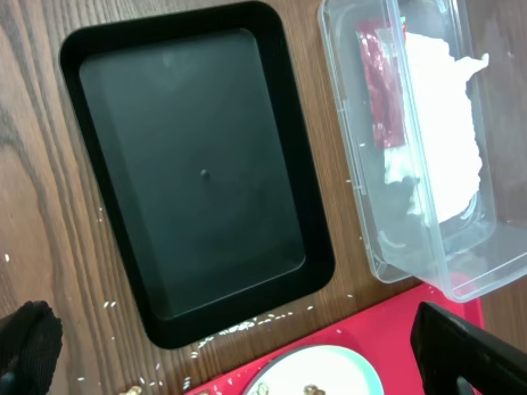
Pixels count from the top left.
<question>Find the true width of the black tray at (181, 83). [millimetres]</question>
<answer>Around 196 millimeters.</answer>
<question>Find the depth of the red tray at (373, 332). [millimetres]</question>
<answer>Around 426 millimeters.</answer>
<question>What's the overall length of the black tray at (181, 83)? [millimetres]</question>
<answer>Around 283 millimeters.</answer>
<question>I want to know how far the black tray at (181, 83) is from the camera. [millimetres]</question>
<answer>Around 339 millimeters.</answer>
